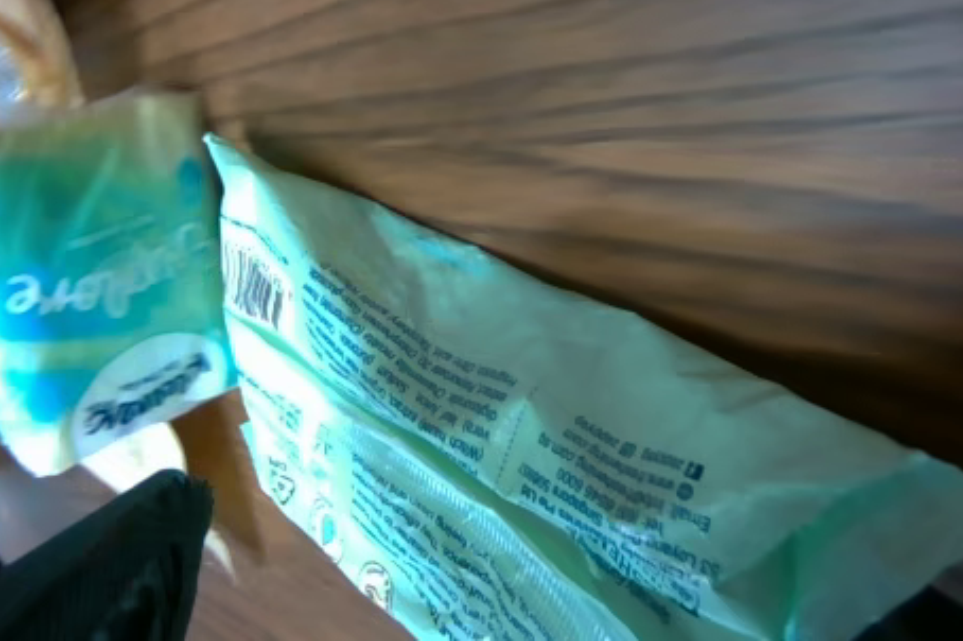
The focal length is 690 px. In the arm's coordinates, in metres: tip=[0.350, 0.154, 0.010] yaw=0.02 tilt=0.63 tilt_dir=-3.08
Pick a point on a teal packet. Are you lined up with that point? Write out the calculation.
Teal packet: at (64, 196)
Going straight down, the gripper lands at: (493, 480)
Gap right in the image: about -0.088 m
Gap up in the image: about 0.028 m
Image right, in the arm's axes = (cos(yaw), sin(yaw)) = (cos(0.02), sin(0.02)) = (1.000, 0.020)
Image up, in the arm's axes = (-sin(yaw), cos(yaw)) = (-0.020, 1.000)
Move = gap right * image right + gap up * image up = -0.088 * (1.000, 0.020) + 0.028 * (-0.020, 1.000) = (-0.089, 0.026) m
New position = tip + move = (0.350, 0.154) + (-0.089, 0.026) = (0.261, 0.180) m
Distance to move = sqrt((-0.089)^2 + 0.026^2) = 0.093 m
Lined up (within 0.02 m)? 0.093 >= 0.02, so no
